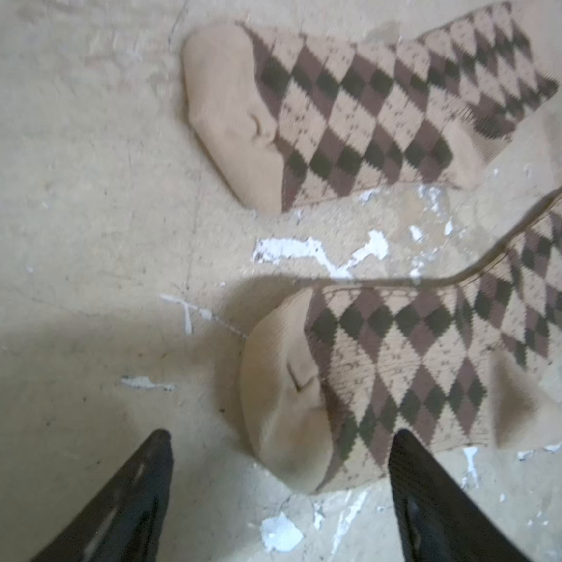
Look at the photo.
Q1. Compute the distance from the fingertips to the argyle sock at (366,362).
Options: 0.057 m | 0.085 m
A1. 0.057 m

